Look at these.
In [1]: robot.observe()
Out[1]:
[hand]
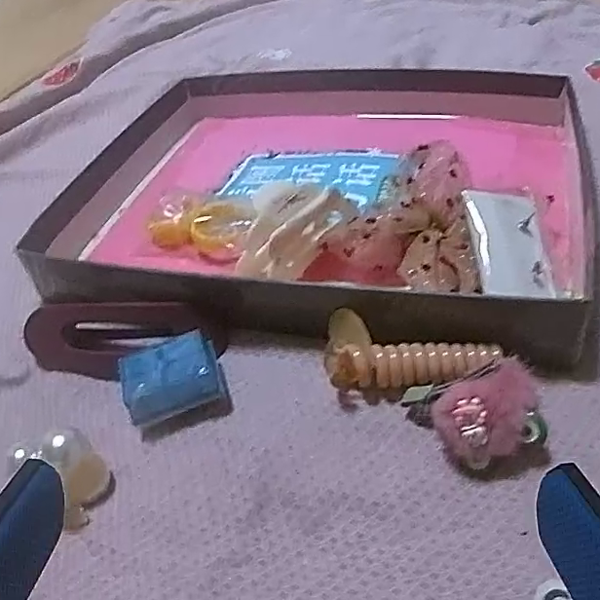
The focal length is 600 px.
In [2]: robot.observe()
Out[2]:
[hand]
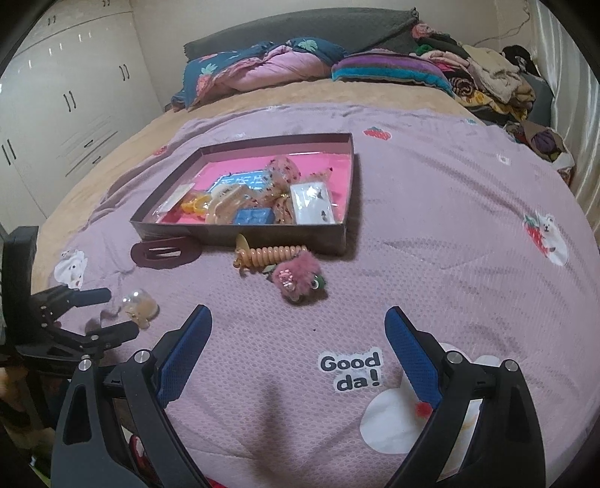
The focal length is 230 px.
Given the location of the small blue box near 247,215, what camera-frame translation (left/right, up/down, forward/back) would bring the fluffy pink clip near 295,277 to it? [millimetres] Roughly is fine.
53mm left; 58mm up; 61mm forward

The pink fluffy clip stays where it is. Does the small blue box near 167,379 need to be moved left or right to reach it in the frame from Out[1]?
right

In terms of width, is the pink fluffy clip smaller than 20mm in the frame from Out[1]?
no

